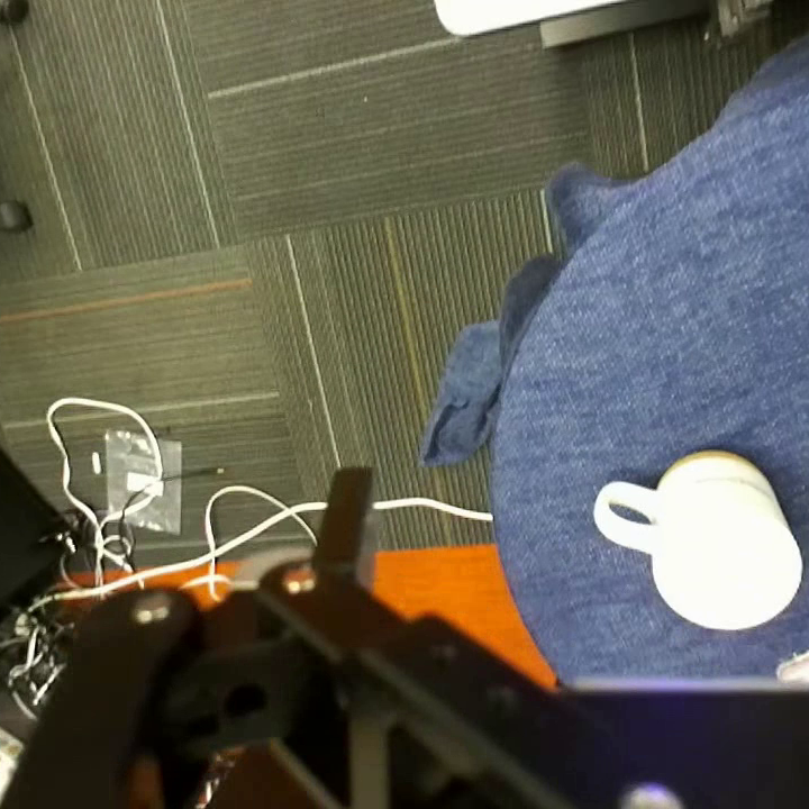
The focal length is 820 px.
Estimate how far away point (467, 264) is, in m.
1.381
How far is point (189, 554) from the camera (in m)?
1.676
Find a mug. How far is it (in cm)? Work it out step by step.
Pixel: (715, 535)
Endpoints: (667, 471), (739, 629)
Size in the image = sqrt((739 - 667)^2 + (629 - 471)^2) = 174 px
Physical size ≈ 11.5 cm
Depth = focal length * physical size / size in the image = 820 * 11.5 / 174 = 54.2 cm
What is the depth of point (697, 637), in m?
0.662
